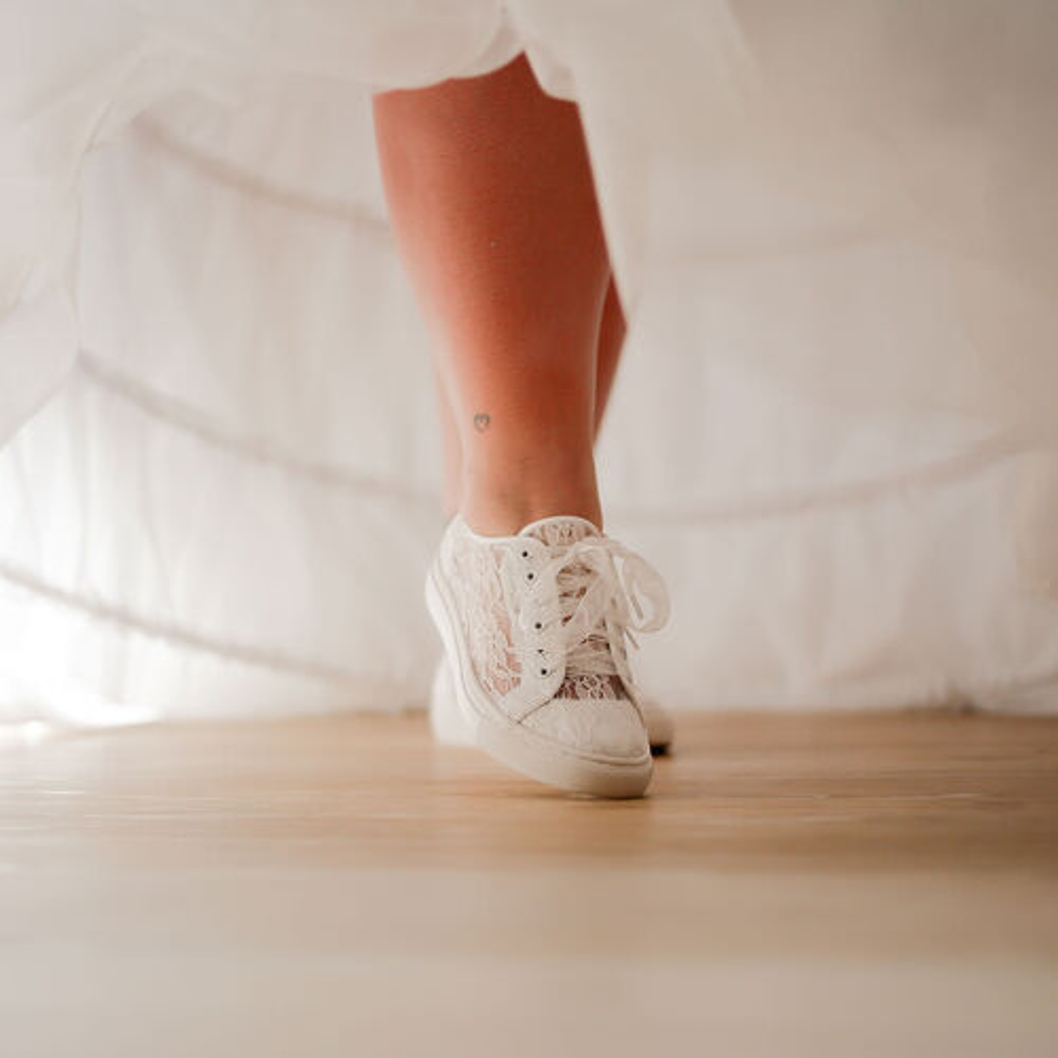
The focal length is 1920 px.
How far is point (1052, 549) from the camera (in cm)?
135.4
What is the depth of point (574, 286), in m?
1.063
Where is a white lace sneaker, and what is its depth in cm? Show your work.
Location: (549, 650)
Edges: (506, 538), (608, 796)
Span in the image = sqrt((608 - 506)**2 + (796 - 538)**2) = 277 px
Actual span ~ 14.5 cm
Depth = focal length * actual span / span in the image = 1920 * 14.5 / 277 = 100.5 cm
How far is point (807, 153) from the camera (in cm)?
95.9
